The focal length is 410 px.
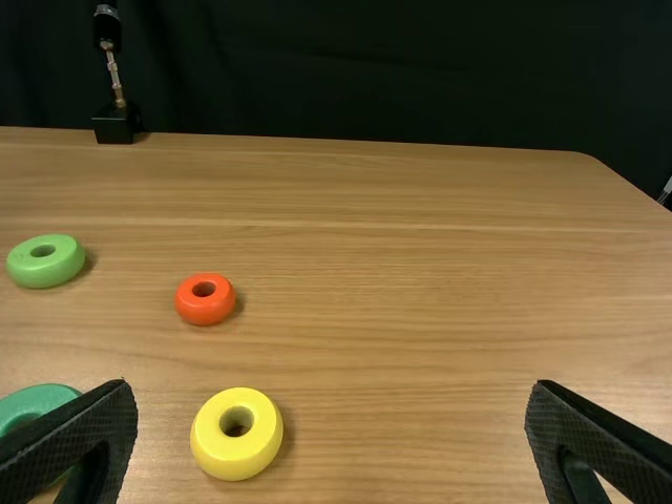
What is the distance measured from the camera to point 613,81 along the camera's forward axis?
65.8cm

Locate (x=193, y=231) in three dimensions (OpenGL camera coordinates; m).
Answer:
(-0.131, 0.022, -0.393)

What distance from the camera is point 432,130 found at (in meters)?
0.710

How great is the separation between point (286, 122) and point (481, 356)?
0.545 m

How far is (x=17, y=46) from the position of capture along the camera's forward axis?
0.635m

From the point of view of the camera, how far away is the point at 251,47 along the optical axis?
64.2 centimetres

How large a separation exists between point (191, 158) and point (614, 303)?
1.596 feet

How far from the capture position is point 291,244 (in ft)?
1.267

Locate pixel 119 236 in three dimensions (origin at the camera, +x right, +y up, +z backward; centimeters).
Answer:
(-19.5, 1.6, -37.6)

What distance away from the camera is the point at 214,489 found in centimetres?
20.8

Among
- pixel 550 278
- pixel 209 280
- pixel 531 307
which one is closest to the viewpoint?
pixel 209 280

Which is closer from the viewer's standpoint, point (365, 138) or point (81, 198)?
point (81, 198)

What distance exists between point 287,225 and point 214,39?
404mm

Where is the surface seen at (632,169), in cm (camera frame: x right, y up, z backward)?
(55.8, 15.6, -74.2)

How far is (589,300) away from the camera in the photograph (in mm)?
351

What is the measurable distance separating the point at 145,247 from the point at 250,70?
416 mm

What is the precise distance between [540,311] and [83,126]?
0.759 metres

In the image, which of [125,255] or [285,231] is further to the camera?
[285,231]

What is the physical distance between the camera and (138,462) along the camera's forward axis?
0.216 meters

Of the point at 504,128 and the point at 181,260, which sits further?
the point at 504,128

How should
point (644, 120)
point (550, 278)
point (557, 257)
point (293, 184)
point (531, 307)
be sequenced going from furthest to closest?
1. point (644, 120)
2. point (293, 184)
3. point (557, 257)
4. point (550, 278)
5. point (531, 307)

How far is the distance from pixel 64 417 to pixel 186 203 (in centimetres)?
38.4

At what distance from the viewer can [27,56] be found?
643 mm
